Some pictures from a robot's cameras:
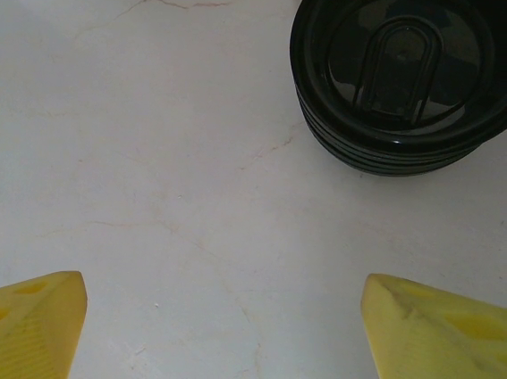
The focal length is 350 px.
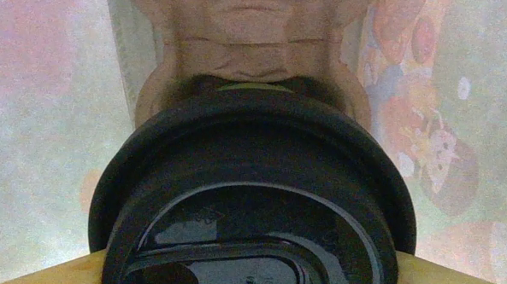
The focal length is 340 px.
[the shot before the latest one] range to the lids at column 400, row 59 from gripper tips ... 0.121 meters
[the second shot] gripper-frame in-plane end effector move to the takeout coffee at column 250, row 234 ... left by 0.001 meters, up by 0.022 meters
